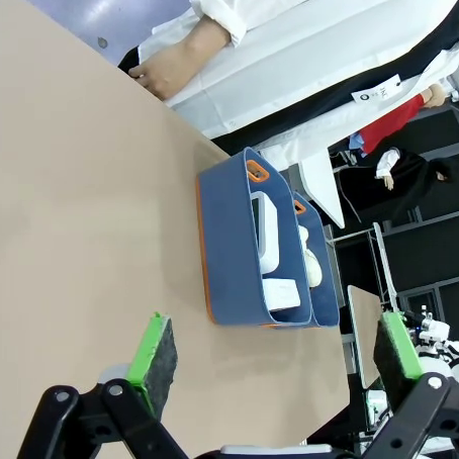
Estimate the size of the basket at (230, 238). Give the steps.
Actual size ≈ 25.4 cm
Edges: (236, 154), (262, 324)
Size in the image = √((262 − 236)² + (324 − 154)²) = 172 px
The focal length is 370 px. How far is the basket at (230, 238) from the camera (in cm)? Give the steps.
Distance = focal length × actual size ÷ size in the image = 370 × 25.4 ÷ 172 = 54.6 cm
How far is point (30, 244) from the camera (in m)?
0.284
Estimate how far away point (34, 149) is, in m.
0.311
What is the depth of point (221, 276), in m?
0.512
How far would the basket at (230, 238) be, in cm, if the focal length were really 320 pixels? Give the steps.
Distance = focal length × actual size ÷ size in the image = 320 × 25.4 ÷ 172 = 47.3 cm
